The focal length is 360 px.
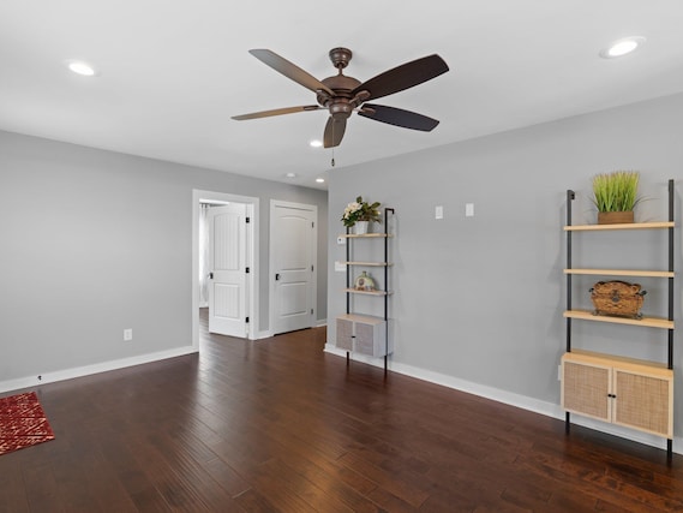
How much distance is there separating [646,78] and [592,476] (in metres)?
2.65

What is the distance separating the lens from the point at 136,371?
13.7 ft

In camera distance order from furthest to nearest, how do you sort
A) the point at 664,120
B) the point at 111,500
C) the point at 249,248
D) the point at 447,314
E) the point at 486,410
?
the point at 249,248, the point at 447,314, the point at 486,410, the point at 664,120, the point at 111,500

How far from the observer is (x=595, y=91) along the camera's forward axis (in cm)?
259

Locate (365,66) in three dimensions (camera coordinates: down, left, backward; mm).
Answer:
(-1195, -152, -2247)

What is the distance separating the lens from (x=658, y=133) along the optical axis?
268 cm

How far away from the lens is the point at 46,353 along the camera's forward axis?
3.83 metres

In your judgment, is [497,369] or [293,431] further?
[497,369]

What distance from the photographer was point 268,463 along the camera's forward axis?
2411 mm

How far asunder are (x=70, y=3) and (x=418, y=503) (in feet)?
10.3

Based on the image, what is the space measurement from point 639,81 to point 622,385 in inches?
83.5

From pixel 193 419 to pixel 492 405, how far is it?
106 inches

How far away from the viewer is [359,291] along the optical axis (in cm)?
448

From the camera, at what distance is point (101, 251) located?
419cm

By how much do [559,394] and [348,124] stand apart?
3.04 metres

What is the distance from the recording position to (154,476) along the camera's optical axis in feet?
7.43

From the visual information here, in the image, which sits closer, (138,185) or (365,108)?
(365,108)

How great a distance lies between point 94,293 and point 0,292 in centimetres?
78

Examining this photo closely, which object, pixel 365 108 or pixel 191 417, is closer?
pixel 365 108

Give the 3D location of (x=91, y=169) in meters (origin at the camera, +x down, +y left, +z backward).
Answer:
(-0.99, 2.86, -4.11)

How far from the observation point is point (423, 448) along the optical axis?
2606 mm

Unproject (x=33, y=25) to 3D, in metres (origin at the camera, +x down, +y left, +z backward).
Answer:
(-1.21, 1.62, -1.88)

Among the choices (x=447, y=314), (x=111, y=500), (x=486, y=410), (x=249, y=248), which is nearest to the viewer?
(x=111, y=500)
